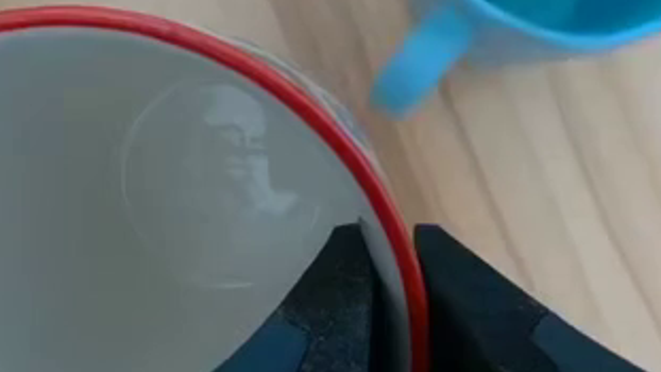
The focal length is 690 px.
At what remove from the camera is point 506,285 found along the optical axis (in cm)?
8.4

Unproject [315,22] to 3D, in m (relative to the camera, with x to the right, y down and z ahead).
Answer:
(-0.006, -0.065, 0.269)

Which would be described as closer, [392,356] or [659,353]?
[392,356]

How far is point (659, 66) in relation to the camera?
0.268m

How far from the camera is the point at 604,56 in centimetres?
26.8

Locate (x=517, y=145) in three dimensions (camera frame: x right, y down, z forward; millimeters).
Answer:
(73, -16, 270)

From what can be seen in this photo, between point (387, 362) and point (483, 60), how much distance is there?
20.3 cm

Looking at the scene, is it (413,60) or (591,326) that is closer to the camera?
(413,60)

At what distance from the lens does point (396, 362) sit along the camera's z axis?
0.085 m

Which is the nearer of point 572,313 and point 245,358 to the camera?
point 245,358

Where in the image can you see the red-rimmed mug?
(62, 258)

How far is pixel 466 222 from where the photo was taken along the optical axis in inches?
10.69

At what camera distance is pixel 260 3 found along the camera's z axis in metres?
0.269

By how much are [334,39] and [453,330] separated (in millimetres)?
204

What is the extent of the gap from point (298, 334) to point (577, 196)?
22.3cm

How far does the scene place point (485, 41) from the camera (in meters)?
0.198

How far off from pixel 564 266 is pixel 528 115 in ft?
0.198

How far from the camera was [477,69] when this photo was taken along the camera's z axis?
26.9 cm
